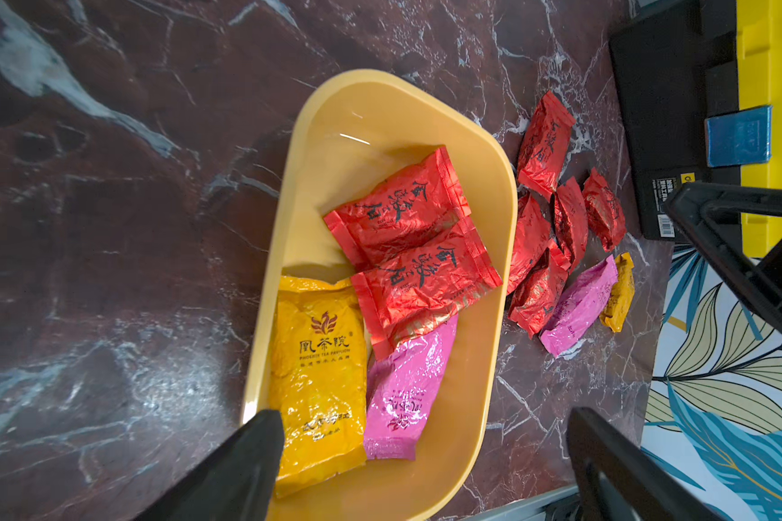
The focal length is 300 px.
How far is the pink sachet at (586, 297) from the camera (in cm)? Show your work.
Physical size ≈ 13.8 cm
Opposite edges: (545, 347), (614, 264)
Size in the image = √((614 − 545)² + (347 − 264)²) = 108 px
Depth = focal length × physical size / size in the image = 300 × 13.8 / 108 = 38.3 cm
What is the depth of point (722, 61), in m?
0.35
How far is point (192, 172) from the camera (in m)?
0.17
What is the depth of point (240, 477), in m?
0.07
